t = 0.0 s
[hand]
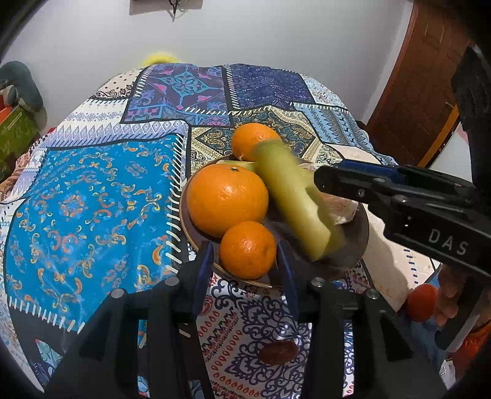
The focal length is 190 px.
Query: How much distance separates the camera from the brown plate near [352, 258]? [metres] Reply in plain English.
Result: Estimated at 0.136 meters.
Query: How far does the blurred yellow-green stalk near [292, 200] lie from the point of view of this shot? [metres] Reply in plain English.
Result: I'd say 0.139 meters.
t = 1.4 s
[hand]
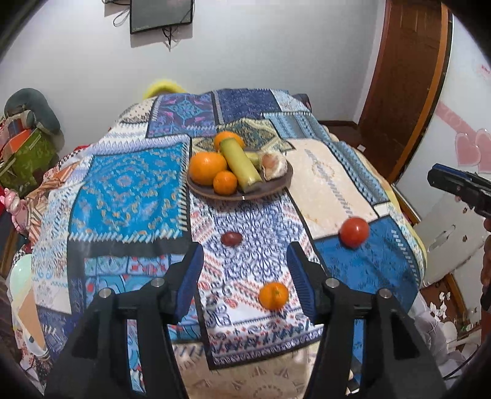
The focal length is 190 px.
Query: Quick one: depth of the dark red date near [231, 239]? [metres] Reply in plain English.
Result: About 0.248 meters.
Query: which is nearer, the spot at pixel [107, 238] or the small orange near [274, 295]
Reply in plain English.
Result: The small orange near [274, 295] is nearer.
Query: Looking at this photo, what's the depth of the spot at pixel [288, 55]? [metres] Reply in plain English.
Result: The depth is 1.160 meters.
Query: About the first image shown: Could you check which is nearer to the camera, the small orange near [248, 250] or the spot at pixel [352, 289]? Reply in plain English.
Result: The small orange near [248, 250] is closer.
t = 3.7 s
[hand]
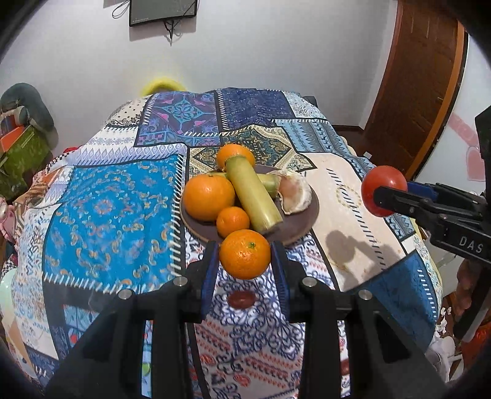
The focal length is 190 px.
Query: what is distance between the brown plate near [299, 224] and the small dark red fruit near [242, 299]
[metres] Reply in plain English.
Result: 0.117 meters
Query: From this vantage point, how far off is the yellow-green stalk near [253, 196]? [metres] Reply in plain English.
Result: It's about 0.215 meters away.
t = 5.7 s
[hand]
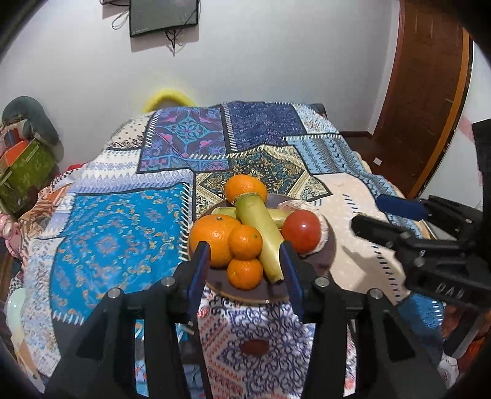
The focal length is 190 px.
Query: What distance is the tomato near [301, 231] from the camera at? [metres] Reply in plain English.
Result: Approximately 0.195 meters.
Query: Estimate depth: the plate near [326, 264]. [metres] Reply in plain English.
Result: Roughly 0.200 meters.
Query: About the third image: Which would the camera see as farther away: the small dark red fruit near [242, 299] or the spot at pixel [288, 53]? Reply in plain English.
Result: The spot at pixel [288, 53] is further away.
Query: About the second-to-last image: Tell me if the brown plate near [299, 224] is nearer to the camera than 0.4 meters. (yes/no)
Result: yes
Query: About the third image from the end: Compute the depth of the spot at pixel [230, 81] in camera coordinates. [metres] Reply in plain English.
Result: 1.202 meters.
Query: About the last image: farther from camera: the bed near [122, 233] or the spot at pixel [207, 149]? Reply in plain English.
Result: The spot at pixel [207, 149].
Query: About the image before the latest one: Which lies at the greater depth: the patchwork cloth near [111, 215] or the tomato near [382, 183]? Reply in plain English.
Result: Farther: the patchwork cloth
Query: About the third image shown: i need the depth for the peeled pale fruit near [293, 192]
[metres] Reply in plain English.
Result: Looks like 0.262 meters.
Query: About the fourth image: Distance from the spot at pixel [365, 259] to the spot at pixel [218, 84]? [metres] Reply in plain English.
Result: My estimate is 1.226 meters.
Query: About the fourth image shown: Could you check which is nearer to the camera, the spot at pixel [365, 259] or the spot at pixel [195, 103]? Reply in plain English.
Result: It looks like the spot at pixel [365, 259] is nearer.
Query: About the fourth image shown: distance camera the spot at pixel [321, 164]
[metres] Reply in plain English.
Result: It's 0.404 meters away.
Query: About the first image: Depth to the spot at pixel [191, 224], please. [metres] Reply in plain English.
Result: Roughly 0.150 meters.
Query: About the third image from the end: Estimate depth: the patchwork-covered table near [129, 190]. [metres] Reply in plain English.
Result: Somewhere near 0.289 meters.
